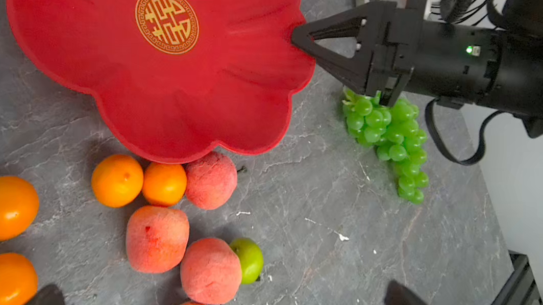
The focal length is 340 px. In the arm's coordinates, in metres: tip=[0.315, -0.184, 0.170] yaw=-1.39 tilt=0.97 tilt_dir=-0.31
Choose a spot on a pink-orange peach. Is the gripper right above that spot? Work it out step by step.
Pink-orange peach: pixel (155, 225)
Going straight down, the gripper lands at: (81, 260)
Offset right in the image ≈ 0.034 m
Offset up in the image ≈ 0.020 m
Image right, in the arm's axes = (cos(yaw), sin(yaw)) = (cos(-1.39), sin(-1.39)) = (0.180, -0.984)
Image up, in the arm's axes = (-sin(yaw), cos(yaw)) = (0.984, 0.180)
Move = offset right × image right + offset up × image up = 0.034 × (0.180, -0.984) + 0.020 × (0.984, 0.180) = (0.026, -0.030) m
New position = tip + move = (0.315, -0.184) + (0.026, -0.030) = (0.341, -0.214) m
Length of the move = √(0.026² + (-0.030)²) = 0.040 m
Lined up (within 0.02 m)? 0.040 ≥ 0.02, so no
